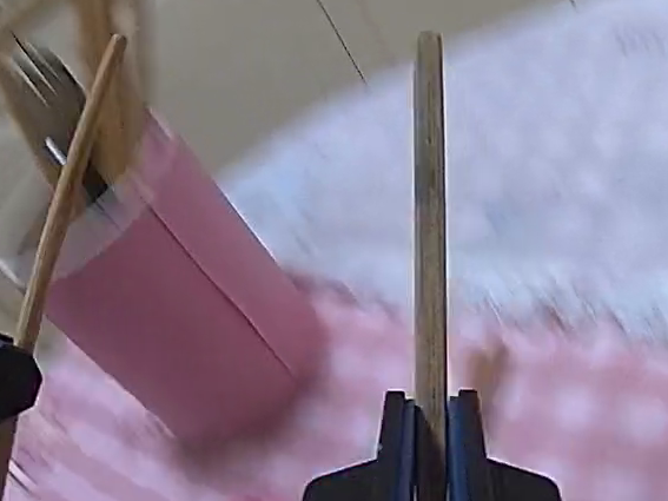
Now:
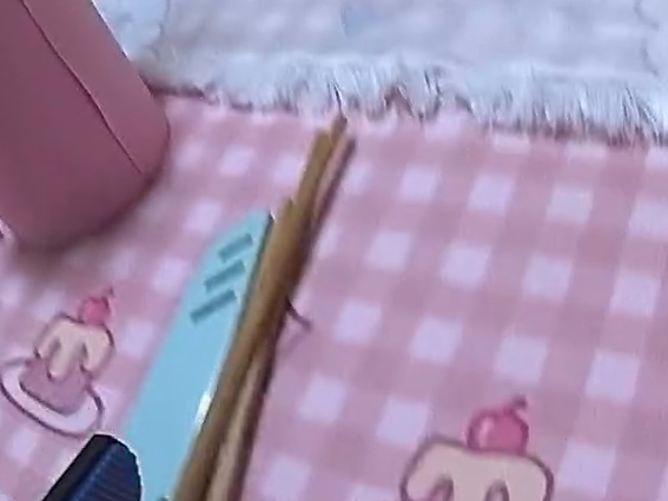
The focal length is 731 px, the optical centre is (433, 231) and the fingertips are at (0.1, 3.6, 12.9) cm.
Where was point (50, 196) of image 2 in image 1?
[207, 406]
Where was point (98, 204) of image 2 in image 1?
[253, 409]
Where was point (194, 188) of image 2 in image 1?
[350, 397]
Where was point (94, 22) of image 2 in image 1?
[244, 240]
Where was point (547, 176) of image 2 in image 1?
out of view
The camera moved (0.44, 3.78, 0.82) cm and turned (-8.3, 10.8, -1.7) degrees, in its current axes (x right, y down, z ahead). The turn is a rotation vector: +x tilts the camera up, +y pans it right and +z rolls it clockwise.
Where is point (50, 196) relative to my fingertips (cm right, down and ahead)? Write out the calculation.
Same point in image 1: (207, 406)
Lens distortion: too large to triangulate
Estimated depth ~ 23.4 cm
Right of the camera ~ -13.6 cm
Down from the camera ~ -1.2 cm
From the fingertips = (right, down, depth) - fingertips = (-13.6, -1.2, 23.4) - (0.1, 3.6, 12.9) = (-13.7, -4.8, 10.5) cm
Between the fingers? no
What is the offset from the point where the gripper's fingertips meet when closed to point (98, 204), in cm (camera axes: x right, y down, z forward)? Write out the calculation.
Same point in image 1: (253, 409)
Lens distortion: too large to triangulate
Estimated depth ~ 24.6 cm
Right of the camera ~ -12.2 cm
Down from the camera ~ -1.0 cm
From the fingertips = (right, down, depth) - fingertips = (-12.2, -1.0, 24.6) - (0.1, 3.6, 12.9) = (-12.3, -4.6, 11.7) cm
Between the fingers? no
